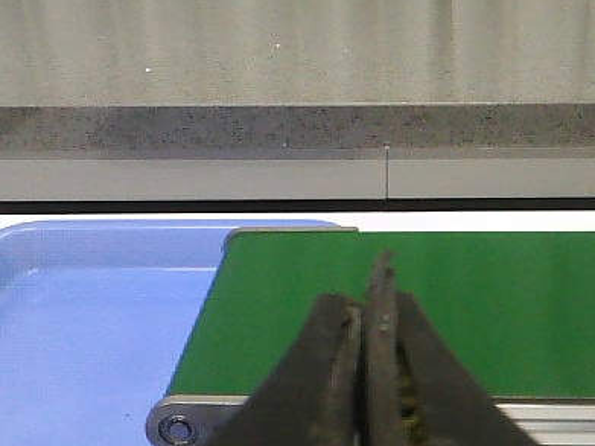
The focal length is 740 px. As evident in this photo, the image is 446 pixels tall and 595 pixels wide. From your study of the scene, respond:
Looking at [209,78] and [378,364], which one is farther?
[209,78]

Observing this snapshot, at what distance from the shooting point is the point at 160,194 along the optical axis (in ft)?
2.124

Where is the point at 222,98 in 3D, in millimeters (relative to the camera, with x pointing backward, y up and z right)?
(-616, 103, -61)

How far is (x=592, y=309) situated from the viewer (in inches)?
14.03

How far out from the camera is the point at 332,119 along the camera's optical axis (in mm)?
597

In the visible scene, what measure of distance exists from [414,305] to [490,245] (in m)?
0.321

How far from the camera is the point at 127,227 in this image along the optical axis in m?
0.548

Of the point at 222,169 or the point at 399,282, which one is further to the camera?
the point at 222,169

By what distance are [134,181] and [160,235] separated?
4.48 inches

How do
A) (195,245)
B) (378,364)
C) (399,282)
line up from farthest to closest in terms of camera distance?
(195,245)
(399,282)
(378,364)

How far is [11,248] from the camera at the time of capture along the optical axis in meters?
0.549

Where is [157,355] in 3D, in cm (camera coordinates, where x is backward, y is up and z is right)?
(-45.7, -7.7, -8.2)

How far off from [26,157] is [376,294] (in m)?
0.572

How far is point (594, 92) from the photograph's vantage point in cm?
59.4

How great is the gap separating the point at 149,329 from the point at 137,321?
0.013 metres

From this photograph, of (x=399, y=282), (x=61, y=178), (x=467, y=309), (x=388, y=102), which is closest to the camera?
(x=467, y=309)

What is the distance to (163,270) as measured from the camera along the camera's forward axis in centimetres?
54.9

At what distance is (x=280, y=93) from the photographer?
0.625m

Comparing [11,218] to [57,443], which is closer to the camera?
[57,443]

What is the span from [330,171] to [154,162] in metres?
0.147

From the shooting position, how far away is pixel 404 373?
9.3 centimetres

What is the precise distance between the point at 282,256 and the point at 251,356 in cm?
9.2

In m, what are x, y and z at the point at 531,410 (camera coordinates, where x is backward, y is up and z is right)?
(-0.299, -0.075, 0.094)
